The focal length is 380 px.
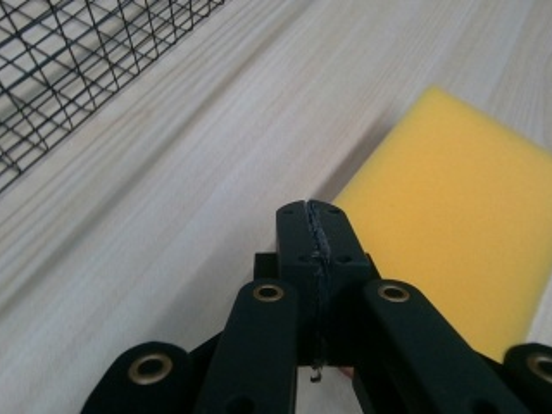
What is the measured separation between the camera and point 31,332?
0.125 m

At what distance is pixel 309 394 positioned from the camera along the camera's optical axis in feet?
0.363

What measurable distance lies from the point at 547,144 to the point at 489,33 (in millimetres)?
78

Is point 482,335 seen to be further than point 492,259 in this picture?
No

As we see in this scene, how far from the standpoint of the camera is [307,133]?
17.3 cm

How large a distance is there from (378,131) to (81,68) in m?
0.143

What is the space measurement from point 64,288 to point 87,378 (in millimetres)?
32

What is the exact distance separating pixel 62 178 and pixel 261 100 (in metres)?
0.092

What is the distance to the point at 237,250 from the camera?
0.145m

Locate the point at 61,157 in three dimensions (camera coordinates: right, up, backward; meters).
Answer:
(-0.089, 0.020, -0.154)

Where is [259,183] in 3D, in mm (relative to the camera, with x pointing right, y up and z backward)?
(-7, 10, -158)

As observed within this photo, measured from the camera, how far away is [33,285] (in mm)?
131

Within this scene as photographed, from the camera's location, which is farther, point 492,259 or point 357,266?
point 492,259

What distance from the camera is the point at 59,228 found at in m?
0.141

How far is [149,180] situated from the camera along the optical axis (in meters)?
0.154

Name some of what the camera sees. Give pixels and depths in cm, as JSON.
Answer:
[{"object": "sponge", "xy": [468, 214], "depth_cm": 13.6}]

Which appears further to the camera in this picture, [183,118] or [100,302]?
[183,118]

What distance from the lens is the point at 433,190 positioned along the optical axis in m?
0.139
